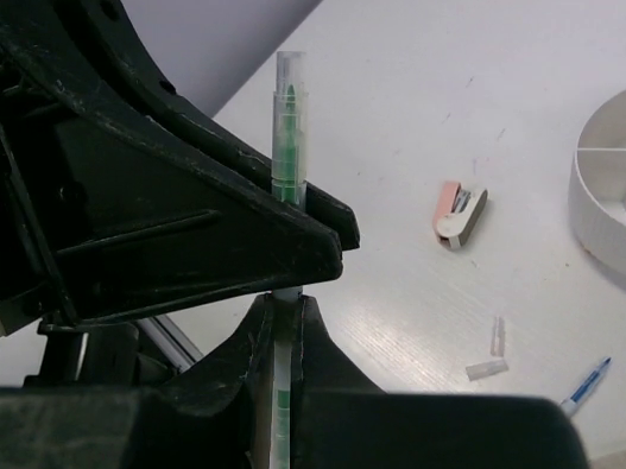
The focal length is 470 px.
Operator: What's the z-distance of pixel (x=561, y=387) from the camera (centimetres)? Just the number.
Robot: 36.4
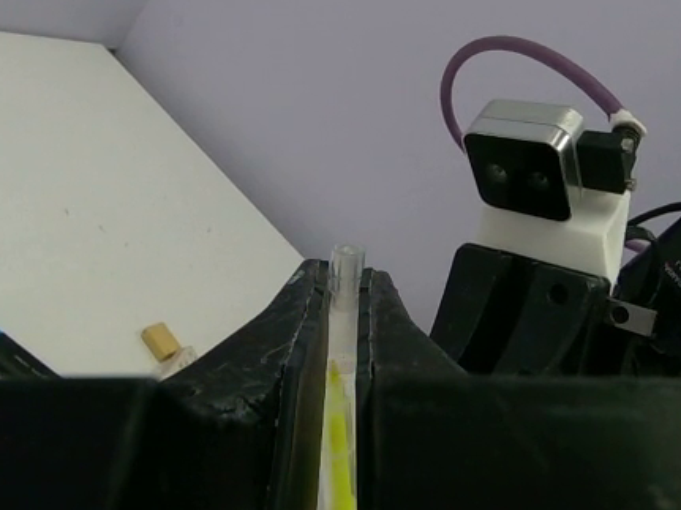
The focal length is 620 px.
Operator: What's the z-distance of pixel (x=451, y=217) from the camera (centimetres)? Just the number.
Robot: 80.4
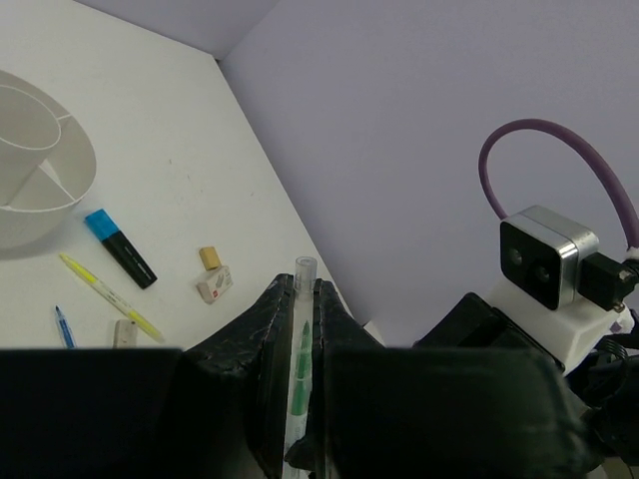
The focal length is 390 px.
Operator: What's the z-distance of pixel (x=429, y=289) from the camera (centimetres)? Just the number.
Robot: 80.3
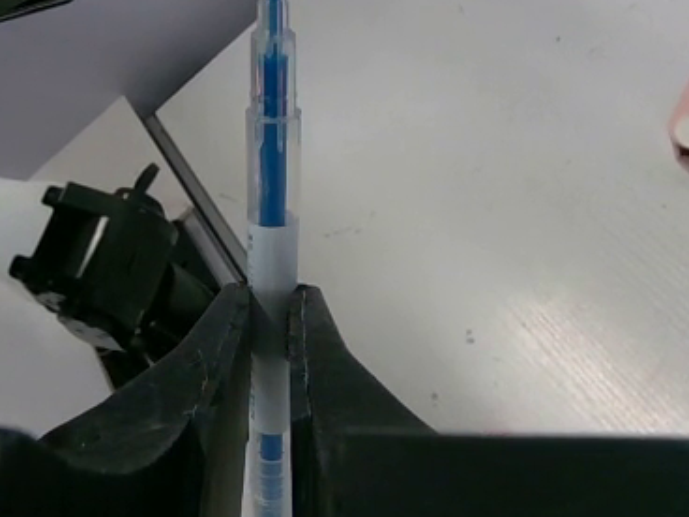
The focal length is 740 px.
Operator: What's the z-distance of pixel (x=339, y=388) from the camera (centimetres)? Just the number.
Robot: 9.2
